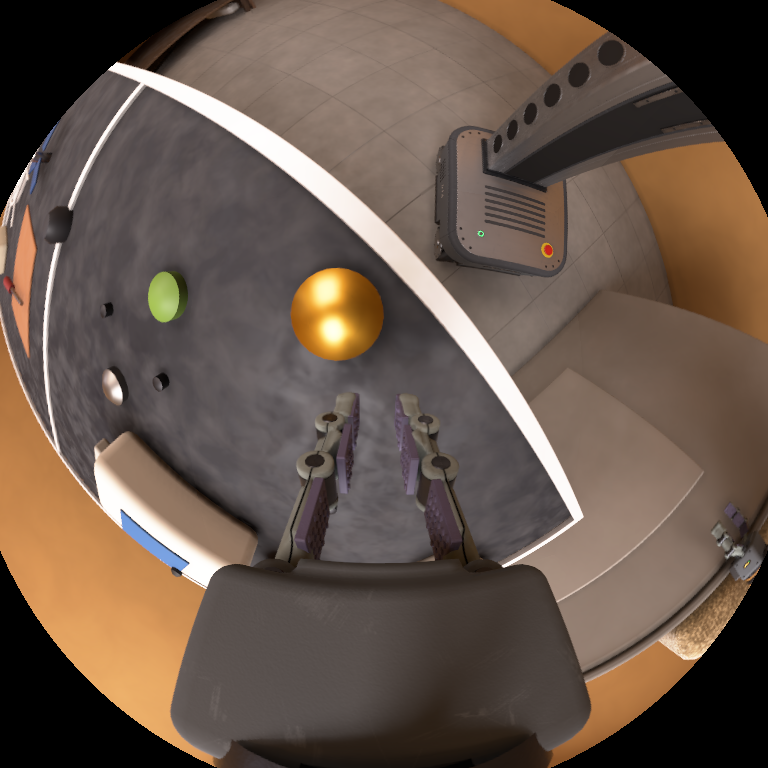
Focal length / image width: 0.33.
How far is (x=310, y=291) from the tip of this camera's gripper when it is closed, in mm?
94

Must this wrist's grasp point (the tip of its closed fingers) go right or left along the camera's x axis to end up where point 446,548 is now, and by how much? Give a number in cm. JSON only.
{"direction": "right", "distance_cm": 2.3}

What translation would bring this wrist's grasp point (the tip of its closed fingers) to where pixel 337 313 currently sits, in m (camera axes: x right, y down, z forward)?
(-0.026, -0.067, 0.014)

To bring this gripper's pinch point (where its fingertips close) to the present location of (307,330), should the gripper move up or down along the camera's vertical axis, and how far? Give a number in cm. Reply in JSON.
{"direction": "up", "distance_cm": 5.8}

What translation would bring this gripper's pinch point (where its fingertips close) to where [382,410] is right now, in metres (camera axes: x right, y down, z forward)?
(0.002, -0.001, 0.068)

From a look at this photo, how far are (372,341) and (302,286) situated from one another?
0.199ft

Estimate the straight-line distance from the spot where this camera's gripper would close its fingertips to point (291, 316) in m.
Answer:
0.09

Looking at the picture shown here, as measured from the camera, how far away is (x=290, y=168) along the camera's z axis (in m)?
0.12

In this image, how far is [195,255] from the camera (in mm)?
146

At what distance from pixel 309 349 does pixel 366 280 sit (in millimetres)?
61

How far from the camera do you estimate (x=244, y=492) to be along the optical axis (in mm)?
248

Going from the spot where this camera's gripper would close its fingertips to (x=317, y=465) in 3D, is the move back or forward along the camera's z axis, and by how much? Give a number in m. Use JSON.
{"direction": "back", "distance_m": 0.050}

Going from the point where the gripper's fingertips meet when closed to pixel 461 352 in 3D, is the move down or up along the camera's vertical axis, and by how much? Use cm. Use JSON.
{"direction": "up", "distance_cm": 4.7}

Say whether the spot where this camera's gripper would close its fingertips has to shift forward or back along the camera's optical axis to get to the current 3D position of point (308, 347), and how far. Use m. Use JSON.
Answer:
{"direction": "forward", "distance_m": 0.031}

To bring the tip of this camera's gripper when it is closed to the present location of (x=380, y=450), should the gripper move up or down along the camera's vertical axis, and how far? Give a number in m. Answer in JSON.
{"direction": "down", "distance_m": 0.037}

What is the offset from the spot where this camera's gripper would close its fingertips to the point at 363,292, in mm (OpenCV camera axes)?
(-9, -81, 15)

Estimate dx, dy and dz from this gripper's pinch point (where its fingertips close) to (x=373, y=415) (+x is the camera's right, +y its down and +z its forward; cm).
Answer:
(-0.5, 0.3, 6.9)

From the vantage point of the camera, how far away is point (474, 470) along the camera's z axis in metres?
0.24

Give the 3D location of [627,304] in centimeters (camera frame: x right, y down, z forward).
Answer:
(99.2, -32.4, 64.8)

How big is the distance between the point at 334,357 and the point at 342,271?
0.193ft
